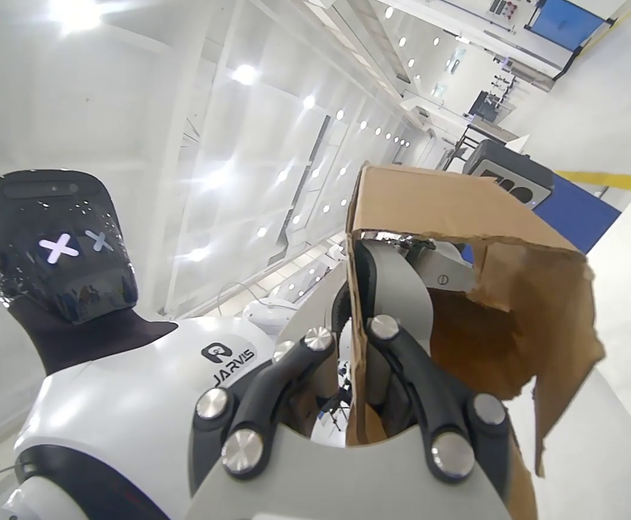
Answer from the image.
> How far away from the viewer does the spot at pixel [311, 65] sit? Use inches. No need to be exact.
The spot at pixel [311, 65] sits about 192 in away.
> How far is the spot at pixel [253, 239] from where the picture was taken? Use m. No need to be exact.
Somewhere near 5.72 m.
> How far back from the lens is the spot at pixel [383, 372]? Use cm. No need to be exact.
8 cm.
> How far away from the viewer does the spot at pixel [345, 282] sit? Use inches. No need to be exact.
The depth is 4 in.
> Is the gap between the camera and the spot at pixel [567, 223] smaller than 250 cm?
Yes
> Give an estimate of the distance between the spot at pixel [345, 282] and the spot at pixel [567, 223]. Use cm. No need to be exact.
Roughly 136 cm in a straight line.
